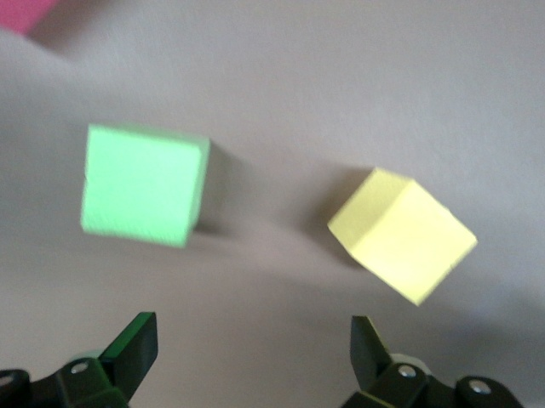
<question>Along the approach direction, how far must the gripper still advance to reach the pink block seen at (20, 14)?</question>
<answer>5.1cm or so.</answer>
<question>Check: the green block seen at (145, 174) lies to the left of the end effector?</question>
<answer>Yes</answer>
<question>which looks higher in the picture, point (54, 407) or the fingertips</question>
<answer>In the picture, the fingertips appear higher than point (54, 407).</answer>
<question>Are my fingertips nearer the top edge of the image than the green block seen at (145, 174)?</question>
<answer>No.</answer>
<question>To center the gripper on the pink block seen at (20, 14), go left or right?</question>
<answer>Should be left.</answer>
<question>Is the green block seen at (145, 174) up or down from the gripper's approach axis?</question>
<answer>It's up.</answer>
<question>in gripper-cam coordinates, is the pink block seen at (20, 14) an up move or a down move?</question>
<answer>Up, as the camera sees it.</answer>
